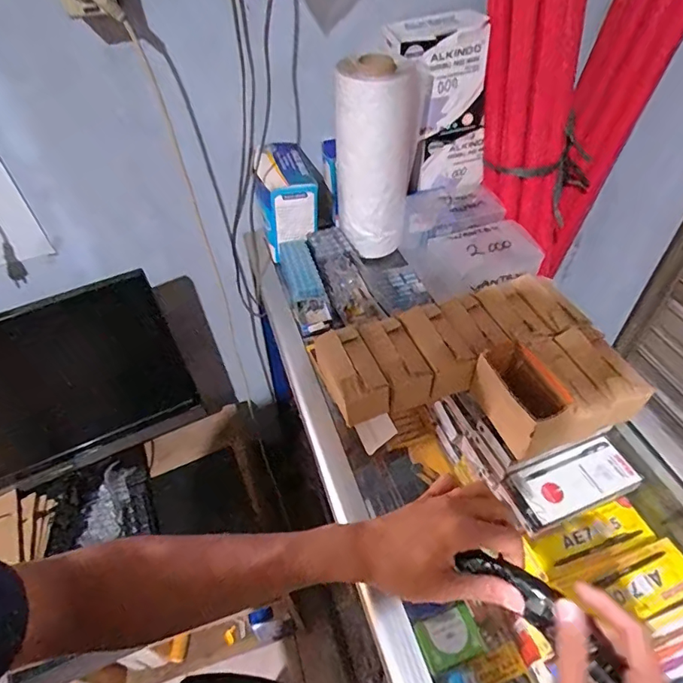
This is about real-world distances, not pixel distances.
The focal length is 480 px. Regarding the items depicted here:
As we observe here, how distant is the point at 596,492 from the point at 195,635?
1.06 m

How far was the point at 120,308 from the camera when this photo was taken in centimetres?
73.3

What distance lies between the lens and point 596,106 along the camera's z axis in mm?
762

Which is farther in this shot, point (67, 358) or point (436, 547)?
point (67, 358)

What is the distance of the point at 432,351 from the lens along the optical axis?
541mm

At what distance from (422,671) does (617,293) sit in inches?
35.05

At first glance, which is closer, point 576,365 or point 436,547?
point 436,547

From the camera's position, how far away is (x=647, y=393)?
0.51 m

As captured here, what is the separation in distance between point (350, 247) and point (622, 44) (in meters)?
0.51

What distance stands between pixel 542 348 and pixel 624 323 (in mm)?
610

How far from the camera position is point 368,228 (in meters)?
0.70

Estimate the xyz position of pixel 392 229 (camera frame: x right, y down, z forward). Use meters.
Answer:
(0.076, -0.167, 0.713)

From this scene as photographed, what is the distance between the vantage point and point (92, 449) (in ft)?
2.84

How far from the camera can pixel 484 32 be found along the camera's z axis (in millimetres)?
628

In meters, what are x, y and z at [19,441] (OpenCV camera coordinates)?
(-0.528, 0.163, 0.785)

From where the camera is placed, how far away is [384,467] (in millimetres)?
744

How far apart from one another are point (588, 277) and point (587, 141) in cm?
37.9

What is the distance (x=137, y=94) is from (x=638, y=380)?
0.74 m

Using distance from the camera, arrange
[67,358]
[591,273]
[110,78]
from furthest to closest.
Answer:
[591,273] → [67,358] → [110,78]

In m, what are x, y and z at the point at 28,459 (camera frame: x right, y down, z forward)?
(-0.529, 0.200, 0.811)

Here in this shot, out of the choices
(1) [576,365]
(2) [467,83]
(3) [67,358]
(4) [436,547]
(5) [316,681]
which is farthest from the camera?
(5) [316,681]

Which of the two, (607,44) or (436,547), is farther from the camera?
(607,44)

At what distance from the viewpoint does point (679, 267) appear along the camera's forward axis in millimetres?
818
